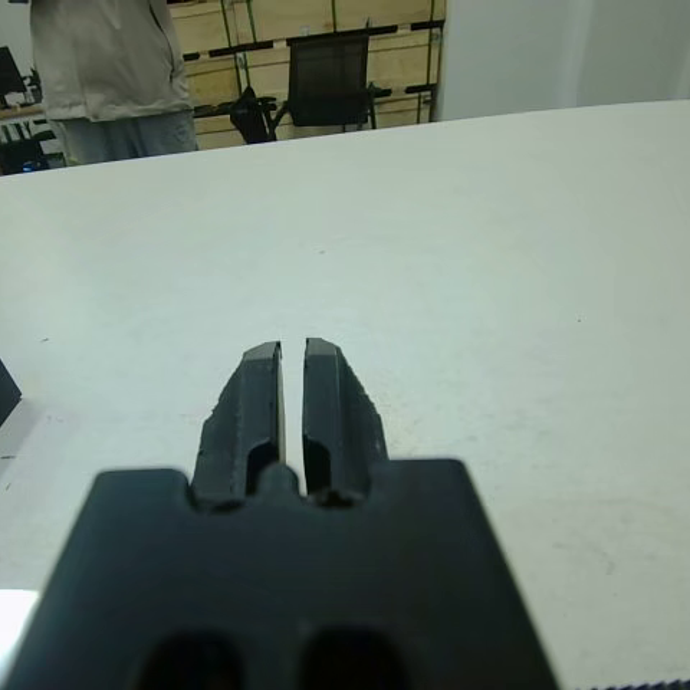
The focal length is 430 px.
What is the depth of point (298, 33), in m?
2.22
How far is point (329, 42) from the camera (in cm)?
209.3
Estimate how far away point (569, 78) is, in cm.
197.0
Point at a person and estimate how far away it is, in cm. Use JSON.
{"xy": [97, 65], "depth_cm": 110.7}
